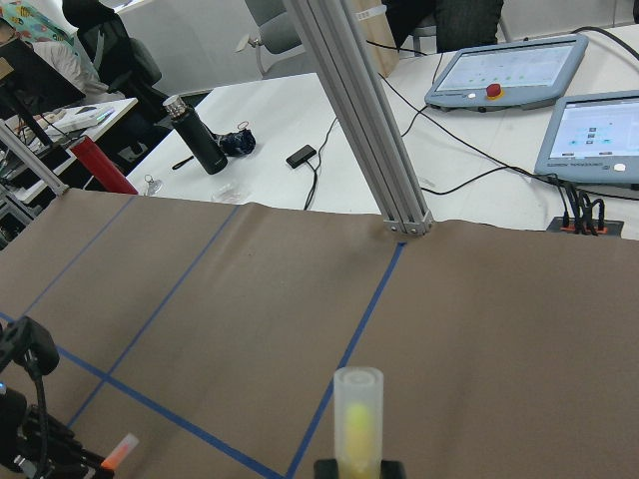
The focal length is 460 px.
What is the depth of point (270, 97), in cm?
152.4
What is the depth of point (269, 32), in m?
2.499
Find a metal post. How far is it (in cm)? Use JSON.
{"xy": [326, 25], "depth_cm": 47.8}
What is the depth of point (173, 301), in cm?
81.8
